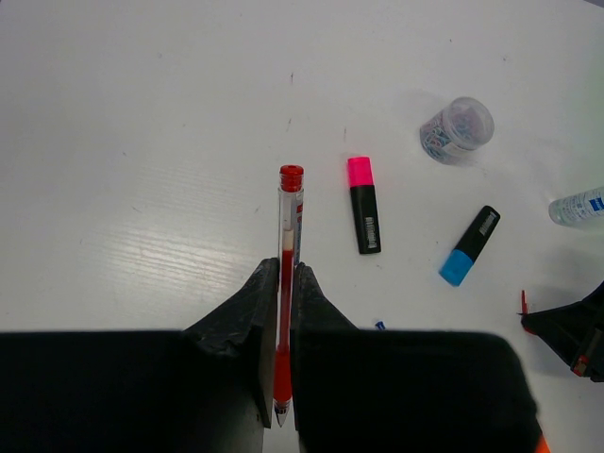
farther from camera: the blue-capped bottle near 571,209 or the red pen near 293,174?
the blue-capped bottle
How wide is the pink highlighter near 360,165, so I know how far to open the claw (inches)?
around 1.0 inches
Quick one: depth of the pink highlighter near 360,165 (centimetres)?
around 39.7 centimetres
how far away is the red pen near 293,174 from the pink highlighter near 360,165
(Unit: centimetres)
around 28.7 centimetres
